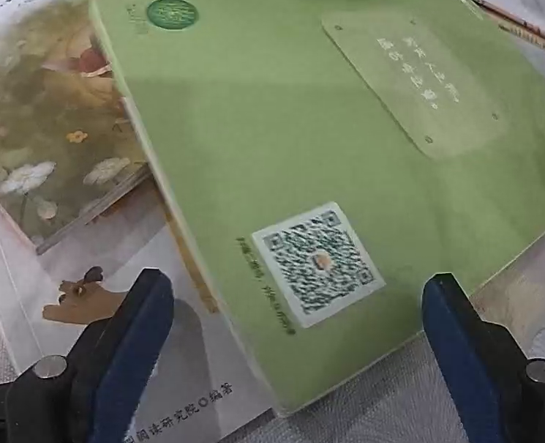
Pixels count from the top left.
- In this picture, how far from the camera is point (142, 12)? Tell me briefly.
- It's about 153 millimetres away.
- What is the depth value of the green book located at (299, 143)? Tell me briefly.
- 141 millimetres.
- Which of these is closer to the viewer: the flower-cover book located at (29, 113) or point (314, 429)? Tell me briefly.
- point (314, 429)
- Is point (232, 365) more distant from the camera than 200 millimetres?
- No
